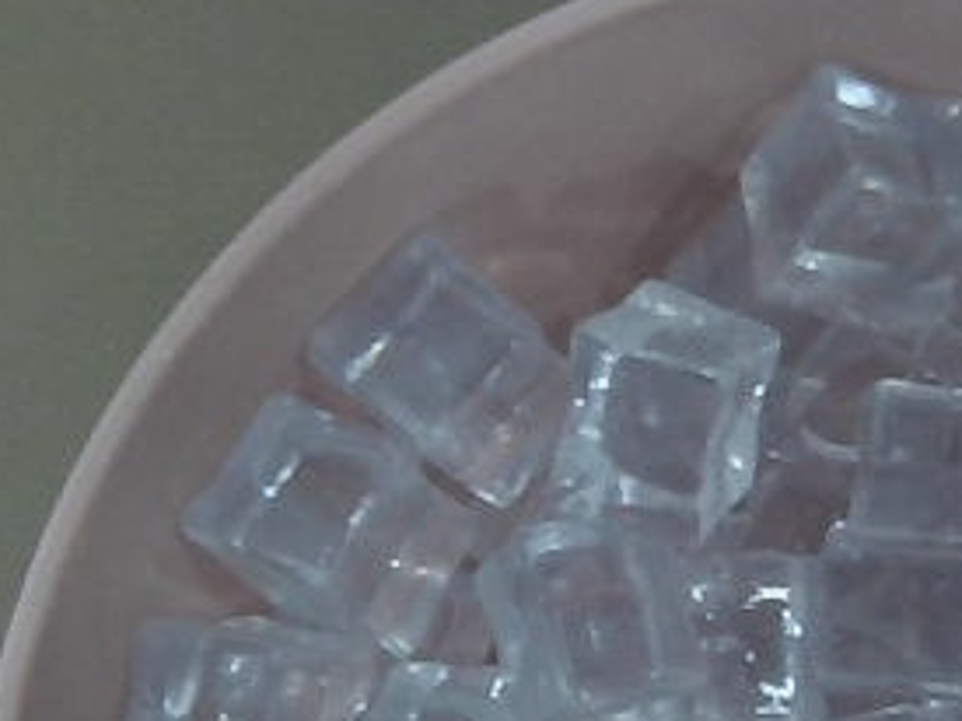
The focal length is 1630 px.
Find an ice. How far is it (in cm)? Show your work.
Location: (428, 344)
Edge pixels: (356, 284), (549, 452)
Span in the image = sqrt((549 - 356)^2 + (452 - 284)^2) = 256 px
Physical span: about 3.0 cm
Distance = focal length * physical span / span in the image = 1630 * 3.0 / 256 = 19.1 cm
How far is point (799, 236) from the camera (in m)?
0.193
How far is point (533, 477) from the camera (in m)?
0.197
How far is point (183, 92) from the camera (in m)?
0.274
